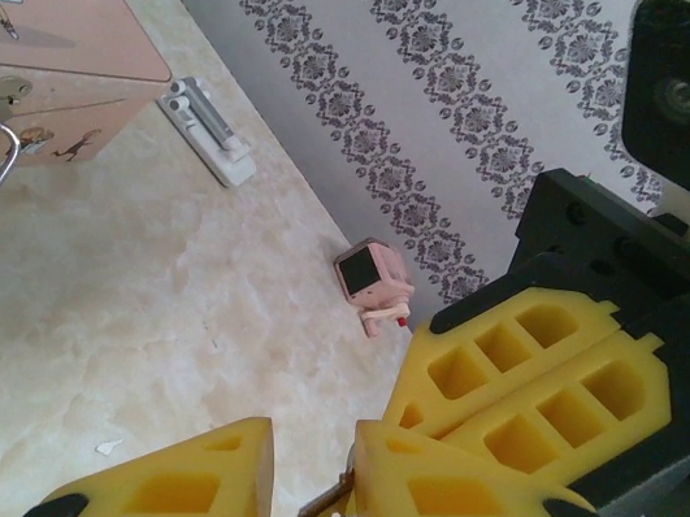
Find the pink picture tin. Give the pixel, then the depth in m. (21, 33), 0.224 meters
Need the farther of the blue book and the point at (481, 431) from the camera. I can't see the blue book here.
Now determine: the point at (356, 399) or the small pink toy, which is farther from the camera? The small pink toy is the more distant one.
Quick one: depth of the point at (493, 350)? Its depth is about 0.123 meters.
